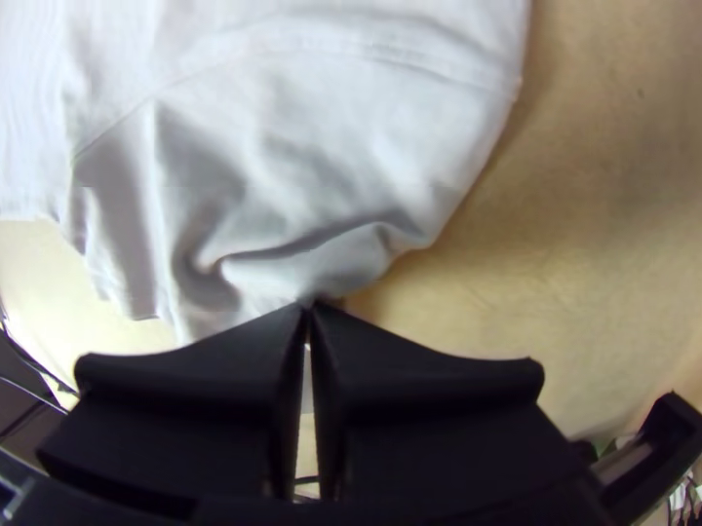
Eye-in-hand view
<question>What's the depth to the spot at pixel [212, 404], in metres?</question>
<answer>0.037 metres</answer>
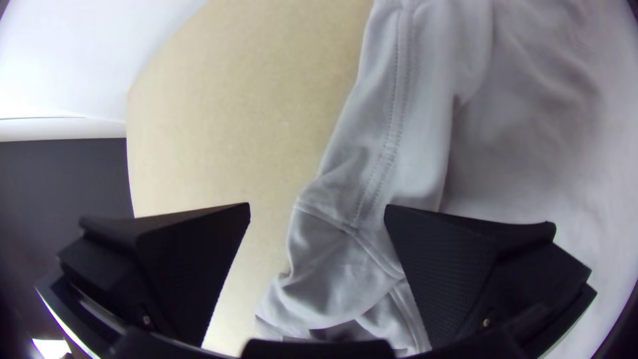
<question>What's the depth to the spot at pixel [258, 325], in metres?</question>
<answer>0.163 metres</answer>
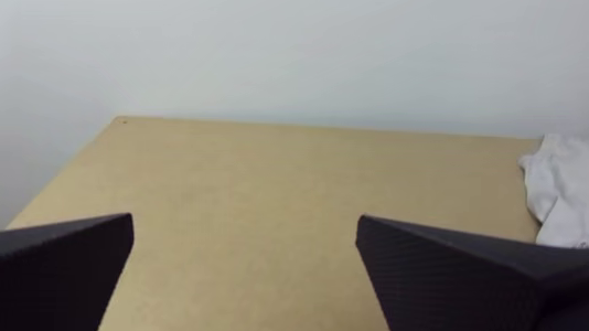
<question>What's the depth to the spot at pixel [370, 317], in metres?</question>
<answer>0.261 metres</answer>
